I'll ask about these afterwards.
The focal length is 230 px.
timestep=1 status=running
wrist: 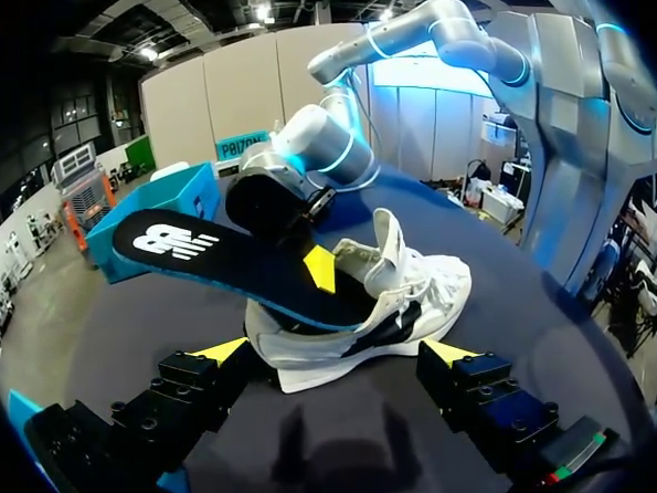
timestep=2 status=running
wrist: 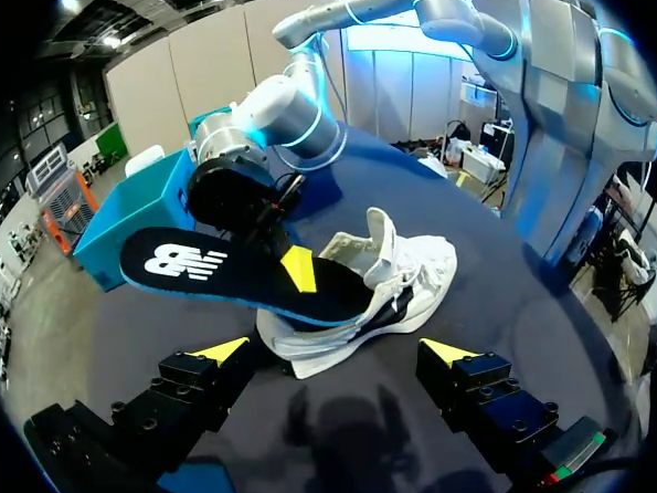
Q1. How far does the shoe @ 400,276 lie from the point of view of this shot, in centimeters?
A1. The camera sees the shoe @ 400,276 at a depth of 23 centimetres.

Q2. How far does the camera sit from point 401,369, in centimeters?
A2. Point 401,369 lies at roughly 25 centimetres from the camera.

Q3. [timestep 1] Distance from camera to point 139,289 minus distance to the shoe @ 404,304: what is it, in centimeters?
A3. The depth of point 139,289 exceeds that of the shoe @ 404,304 by 16 centimetres.

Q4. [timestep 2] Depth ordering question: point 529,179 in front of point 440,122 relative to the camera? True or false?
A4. true

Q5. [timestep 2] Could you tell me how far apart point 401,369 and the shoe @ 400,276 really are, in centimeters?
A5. distance from point 401,369 to the shoe @ 400,276 is roughly 12 centimetres

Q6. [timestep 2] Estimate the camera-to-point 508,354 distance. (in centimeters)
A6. The depth of point 508,354 is 23 centimetres.

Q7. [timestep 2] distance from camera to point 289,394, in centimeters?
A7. The depth of point 289,394 is 24 centimetres.

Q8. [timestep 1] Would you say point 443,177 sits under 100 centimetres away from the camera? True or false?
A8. false

